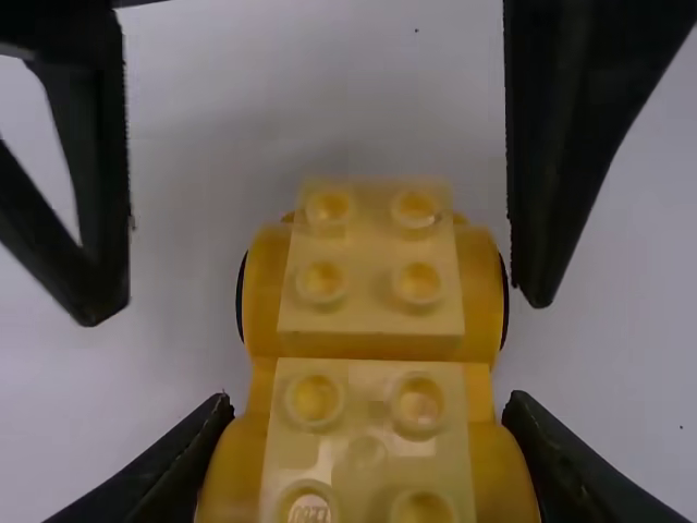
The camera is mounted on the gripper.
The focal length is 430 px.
Check which of the spot at (443, 349) and the spot at (352, 153) is farther from the camera.
the spot at (352, 153)
When you look at this picture and think about how far things are from the camera, which would you say is nearer, the spot at (577, 444) or the spot at (88, 24)?
the spot at (577, 444)
What is the distance between the camera and the spot at (440, 106)?
around 16.4 centimetres
Depth check: which is nearer the camera, the spot at (358, 110) or the spot at (17, 73)?
the spot at (358, 110)
Estimate, in the real 3D scene, the distance from the spot at (358, 110) to the spot at (443, 349).
around 12.4 centimetres
